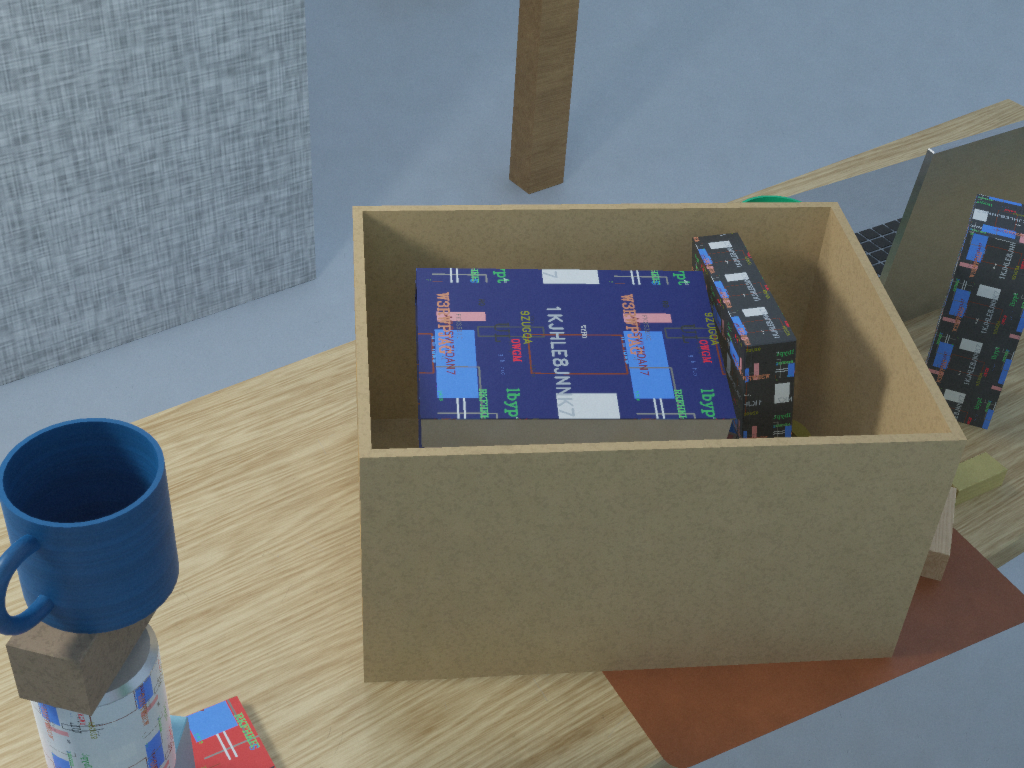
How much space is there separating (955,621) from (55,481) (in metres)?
0.69

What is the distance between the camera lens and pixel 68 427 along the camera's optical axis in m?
0.74

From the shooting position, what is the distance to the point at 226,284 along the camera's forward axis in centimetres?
251.0

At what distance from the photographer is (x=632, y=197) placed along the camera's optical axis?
2940 millimetres

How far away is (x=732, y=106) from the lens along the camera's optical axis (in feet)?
10.81

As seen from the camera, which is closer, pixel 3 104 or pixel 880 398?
pixel 880 398

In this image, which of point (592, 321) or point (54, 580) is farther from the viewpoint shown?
point (592, 321)

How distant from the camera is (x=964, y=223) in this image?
4.350ft

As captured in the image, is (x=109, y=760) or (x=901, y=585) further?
(x=901, y=585)

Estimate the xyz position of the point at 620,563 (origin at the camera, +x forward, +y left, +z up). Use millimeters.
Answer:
(949, -75, -124)

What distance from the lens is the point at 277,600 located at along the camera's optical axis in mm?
1058

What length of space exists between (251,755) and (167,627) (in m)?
0.14

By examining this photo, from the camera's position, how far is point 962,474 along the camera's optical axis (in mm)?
1185

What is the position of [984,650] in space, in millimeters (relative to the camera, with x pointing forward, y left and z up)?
(1998, -687, -388)

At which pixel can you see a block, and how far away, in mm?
(977, 477), 1183 mm

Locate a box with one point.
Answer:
(981, 312)

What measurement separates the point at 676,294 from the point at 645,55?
8.414 ft

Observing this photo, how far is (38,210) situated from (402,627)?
1.48 metres

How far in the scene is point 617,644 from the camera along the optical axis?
3.292 feet
